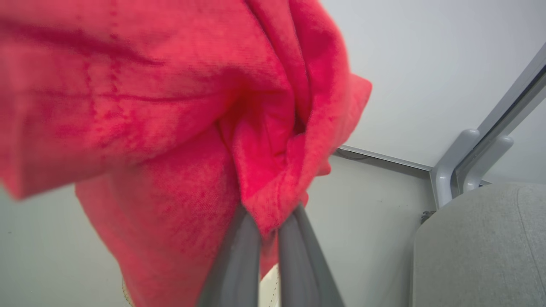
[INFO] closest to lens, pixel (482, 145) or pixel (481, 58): pixel (481, 58)
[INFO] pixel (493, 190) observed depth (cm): 31.0
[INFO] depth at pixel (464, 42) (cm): 39.9
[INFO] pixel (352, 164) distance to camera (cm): 75.0
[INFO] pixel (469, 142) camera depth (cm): 52.4
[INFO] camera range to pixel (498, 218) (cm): 26.8
